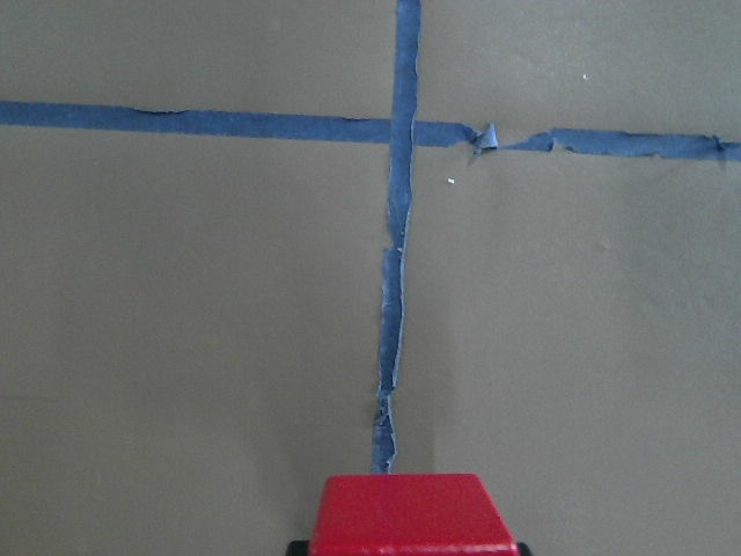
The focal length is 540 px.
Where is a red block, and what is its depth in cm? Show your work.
Pixel: (372, 514)
Edge pixels: (318, 514), (499, 514)
Size in the image = 499 - 318 = 181 px
Physical size ≈ 4.8 cm
Depth = focal length · physical size / size in the image = 540 · 4.8 / 181 = 14.3 cm
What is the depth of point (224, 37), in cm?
22.0
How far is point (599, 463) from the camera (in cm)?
20.7
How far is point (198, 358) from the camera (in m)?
0.21
